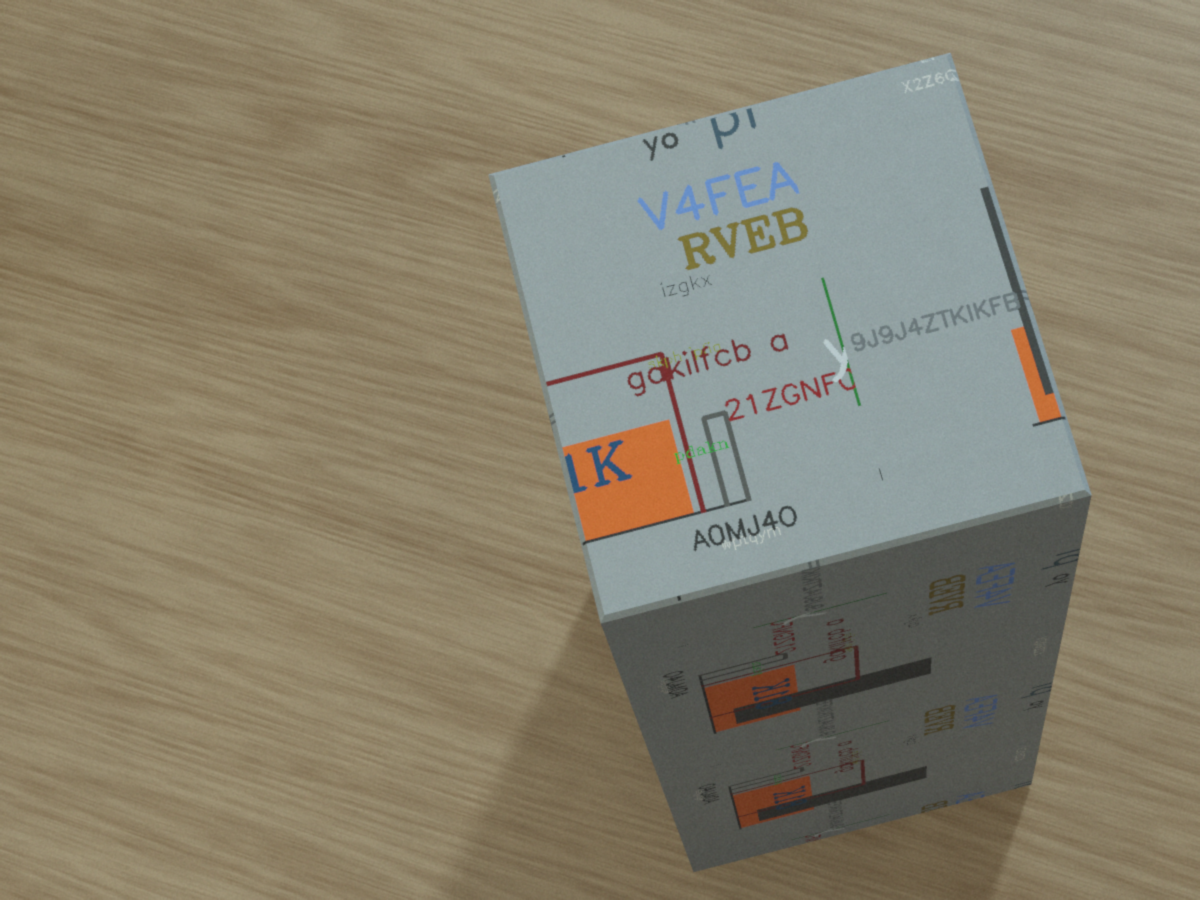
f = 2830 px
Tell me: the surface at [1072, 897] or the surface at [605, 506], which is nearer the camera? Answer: surface at [605, 506]
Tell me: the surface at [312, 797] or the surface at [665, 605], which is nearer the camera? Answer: surface at [665, 605]
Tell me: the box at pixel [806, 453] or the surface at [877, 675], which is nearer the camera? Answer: box at pixel [806, 453]
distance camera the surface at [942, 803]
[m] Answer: 0.555
